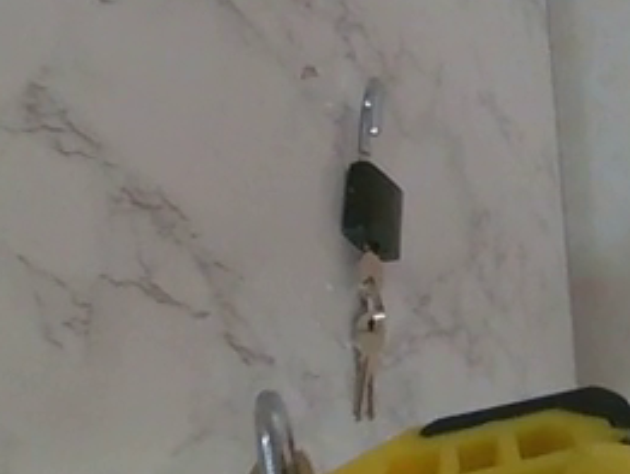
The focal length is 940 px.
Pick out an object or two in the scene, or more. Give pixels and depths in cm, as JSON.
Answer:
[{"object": "small black padlock", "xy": [369, 208], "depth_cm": 35.1}]

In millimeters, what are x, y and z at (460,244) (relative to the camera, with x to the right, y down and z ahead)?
(72, 3, 478)

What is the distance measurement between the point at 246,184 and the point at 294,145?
1.48 inches

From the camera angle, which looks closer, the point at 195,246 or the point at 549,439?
the point at 549,439

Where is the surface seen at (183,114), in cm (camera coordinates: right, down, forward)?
(-3.7, -3.4, 26.1)

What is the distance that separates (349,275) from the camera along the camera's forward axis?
1.154ft

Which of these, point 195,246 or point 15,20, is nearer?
point 15,20

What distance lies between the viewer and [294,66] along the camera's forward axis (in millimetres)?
326

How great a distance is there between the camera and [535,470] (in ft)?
0.53

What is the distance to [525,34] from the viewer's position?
0.66m

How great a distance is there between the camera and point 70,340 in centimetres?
21.0

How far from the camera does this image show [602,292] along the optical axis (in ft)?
2.43

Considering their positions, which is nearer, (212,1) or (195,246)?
(195,246)

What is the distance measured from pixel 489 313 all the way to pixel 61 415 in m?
0.34

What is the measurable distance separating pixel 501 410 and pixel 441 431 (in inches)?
0.49

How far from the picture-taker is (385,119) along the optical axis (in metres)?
0.40

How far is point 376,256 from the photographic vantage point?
35.8 centimetres

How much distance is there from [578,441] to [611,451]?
0.265 ft
